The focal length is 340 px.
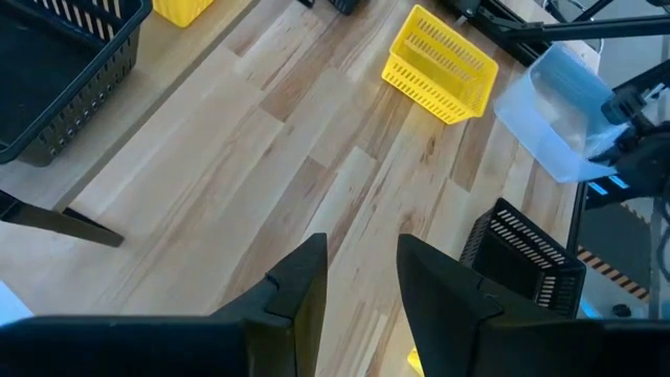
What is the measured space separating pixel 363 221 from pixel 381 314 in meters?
0.110

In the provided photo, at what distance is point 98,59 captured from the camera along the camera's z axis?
0.168m

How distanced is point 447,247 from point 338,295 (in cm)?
16.3

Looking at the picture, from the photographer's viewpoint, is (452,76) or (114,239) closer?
(114,239)

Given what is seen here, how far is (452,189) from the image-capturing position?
476 mm

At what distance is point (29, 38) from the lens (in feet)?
0.690

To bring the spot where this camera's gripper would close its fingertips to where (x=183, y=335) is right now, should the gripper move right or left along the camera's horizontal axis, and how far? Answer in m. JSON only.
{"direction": "left", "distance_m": 0.026}

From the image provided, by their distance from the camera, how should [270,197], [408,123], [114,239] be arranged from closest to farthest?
[114,239], [270,197], [408,123]

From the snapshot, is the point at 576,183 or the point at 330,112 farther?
the point at 576,183

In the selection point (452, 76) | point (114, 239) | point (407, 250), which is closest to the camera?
point (407, 250)

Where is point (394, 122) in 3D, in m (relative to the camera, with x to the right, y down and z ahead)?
(0.079, -0.098, 0.476)

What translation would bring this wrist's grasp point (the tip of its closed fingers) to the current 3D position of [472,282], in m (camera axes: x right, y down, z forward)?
(0.019, 0.000, -0.037)

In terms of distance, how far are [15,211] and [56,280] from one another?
18.6 cm

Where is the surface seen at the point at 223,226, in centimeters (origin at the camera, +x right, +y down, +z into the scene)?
(-12.1, 3.7, 35.9)

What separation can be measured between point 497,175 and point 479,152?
0.144ft

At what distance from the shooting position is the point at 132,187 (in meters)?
0.340

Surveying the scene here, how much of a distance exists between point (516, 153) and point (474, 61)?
0.160 m

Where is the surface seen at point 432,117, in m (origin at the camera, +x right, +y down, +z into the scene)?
(0.141, -0.109, 0.502)

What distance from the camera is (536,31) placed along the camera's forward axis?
56.6 cm

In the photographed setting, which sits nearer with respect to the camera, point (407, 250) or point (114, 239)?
point (407, 250)

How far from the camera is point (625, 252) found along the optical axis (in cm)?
172.3

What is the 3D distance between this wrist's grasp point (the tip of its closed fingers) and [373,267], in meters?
0.304

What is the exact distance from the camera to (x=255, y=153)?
0.395 metres

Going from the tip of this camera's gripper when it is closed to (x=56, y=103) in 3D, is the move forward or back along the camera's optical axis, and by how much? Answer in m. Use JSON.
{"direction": "forward", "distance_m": 0.048}

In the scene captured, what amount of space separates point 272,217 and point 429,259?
31.0 cm

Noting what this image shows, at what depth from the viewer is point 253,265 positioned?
1.177ft

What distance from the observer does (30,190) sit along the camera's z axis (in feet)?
0.611
